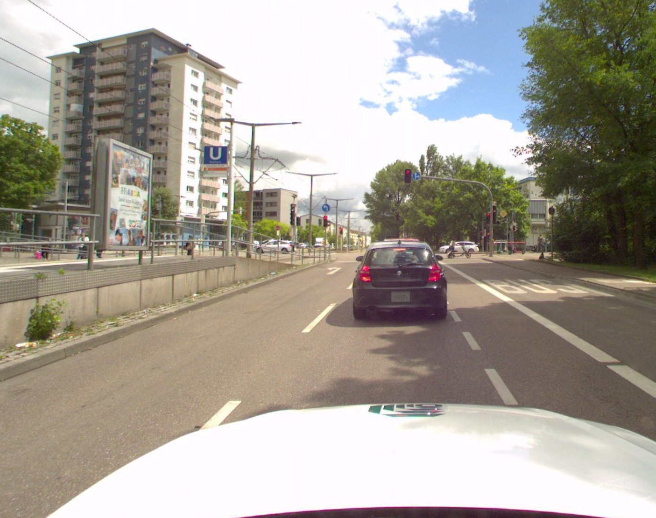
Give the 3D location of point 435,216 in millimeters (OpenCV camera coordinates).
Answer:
(16822, -6377, 67241)

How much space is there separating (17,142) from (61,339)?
124 ft

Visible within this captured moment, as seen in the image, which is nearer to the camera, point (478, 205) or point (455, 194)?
point (478, 205)

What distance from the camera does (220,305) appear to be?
10639 mm

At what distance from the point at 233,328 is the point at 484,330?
4.09m

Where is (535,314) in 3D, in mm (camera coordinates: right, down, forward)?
(3922, 1029, 8043)

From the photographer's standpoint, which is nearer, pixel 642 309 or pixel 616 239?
pixel 642 309

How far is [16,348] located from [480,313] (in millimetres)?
7011

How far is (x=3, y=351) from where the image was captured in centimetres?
623

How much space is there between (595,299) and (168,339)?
343 inches

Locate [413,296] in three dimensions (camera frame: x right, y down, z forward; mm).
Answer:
(1526, 626, 7711)

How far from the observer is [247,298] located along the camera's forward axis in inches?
465

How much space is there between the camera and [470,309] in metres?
8.81

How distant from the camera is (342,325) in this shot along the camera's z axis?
25.3ft

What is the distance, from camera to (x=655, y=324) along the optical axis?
675 cm

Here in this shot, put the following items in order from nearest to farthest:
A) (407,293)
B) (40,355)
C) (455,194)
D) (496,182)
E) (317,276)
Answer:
(40,355) → (407,293) → (317,276) → (496,182) → (455,194)

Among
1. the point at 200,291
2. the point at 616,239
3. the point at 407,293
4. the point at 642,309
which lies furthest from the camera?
the point at 616,239

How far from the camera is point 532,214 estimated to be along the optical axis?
60.9 meters

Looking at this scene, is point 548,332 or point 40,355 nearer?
point 40,355

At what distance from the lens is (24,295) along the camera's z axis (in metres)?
6.59

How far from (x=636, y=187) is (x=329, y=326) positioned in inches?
606

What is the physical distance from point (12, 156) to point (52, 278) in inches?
1523

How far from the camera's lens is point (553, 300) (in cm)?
976
